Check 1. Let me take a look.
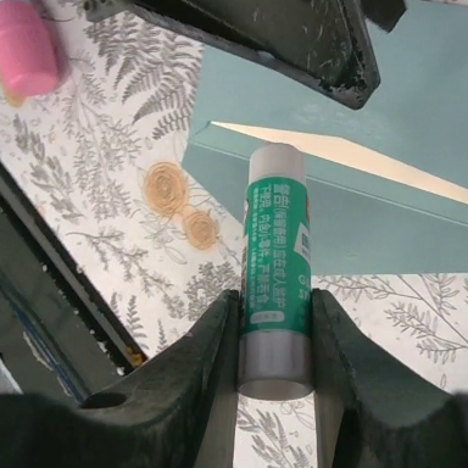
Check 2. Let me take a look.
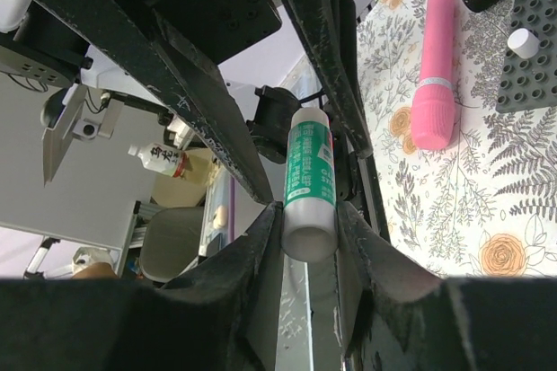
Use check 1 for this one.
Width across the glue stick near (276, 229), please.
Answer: Approx. 1.8 cm
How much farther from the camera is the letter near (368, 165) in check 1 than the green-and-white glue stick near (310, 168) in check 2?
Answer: 16.8 cm
